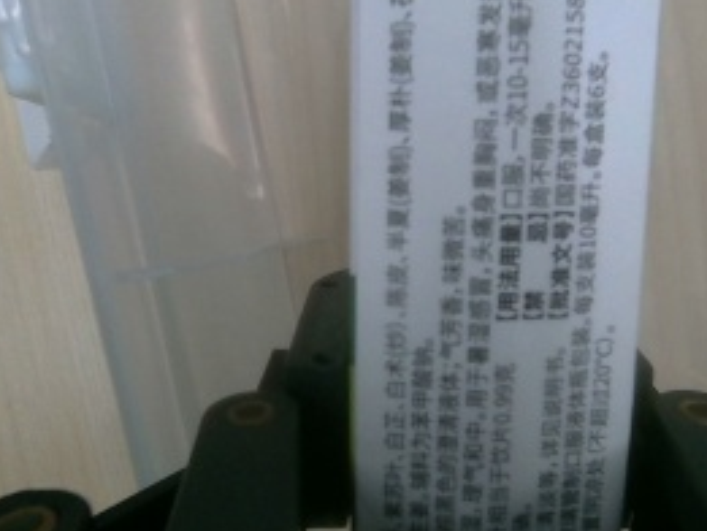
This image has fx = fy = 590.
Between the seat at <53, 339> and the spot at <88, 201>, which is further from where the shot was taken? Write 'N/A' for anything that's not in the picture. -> N/A
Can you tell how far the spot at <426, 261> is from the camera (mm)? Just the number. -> 63
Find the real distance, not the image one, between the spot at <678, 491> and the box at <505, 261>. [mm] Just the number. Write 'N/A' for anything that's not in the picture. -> 32
